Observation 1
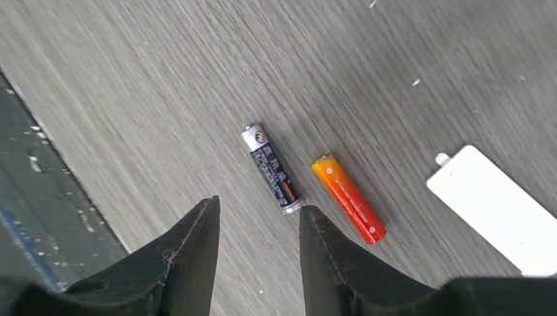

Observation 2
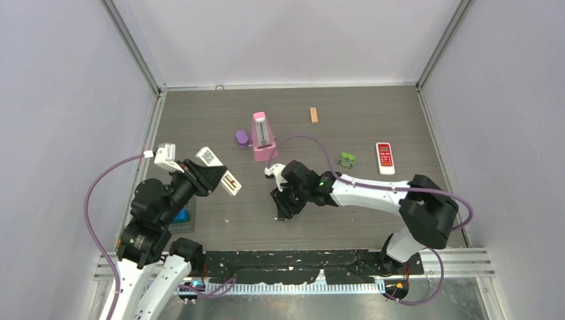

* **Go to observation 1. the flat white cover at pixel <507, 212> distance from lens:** 167 millimeters.
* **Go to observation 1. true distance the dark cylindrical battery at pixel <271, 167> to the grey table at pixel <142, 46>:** 83 millimeters.
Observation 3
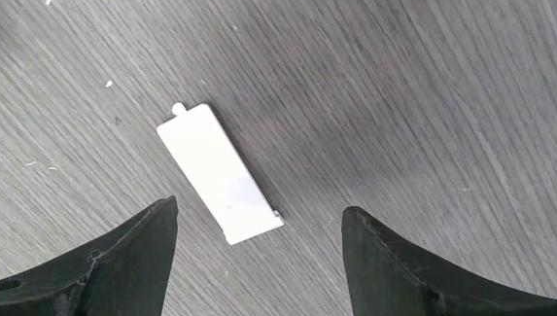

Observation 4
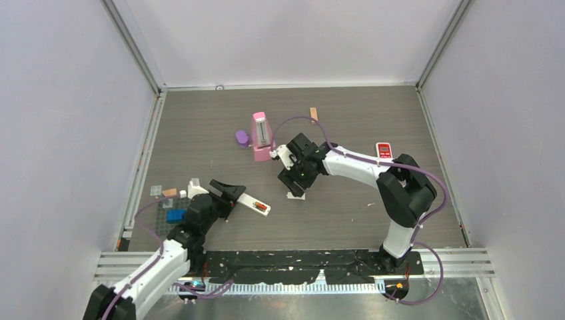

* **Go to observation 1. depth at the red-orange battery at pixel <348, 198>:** 177 millimeters.
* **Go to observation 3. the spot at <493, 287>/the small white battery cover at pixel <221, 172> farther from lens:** The small white battery cover at pixel <221, 172>.
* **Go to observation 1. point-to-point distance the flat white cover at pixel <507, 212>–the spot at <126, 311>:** 160 millimeters.
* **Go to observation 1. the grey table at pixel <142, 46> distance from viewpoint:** 195 millimeters.
